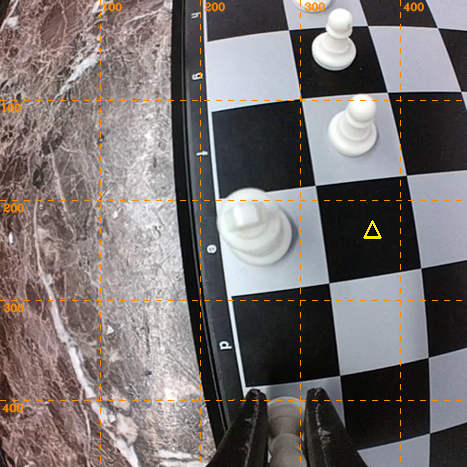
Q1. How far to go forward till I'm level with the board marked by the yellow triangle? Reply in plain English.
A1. The board marked by the yellow triangle lies ahead of the gripper tips, along the gripper axis, by 1.3 inches.

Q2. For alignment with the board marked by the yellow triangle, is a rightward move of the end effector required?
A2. Yes.

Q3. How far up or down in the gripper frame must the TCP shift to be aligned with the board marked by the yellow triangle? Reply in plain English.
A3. In the gripper frame, the vertical correction needed to align with the board marked by the yellow triangle is 1.7 inches up.

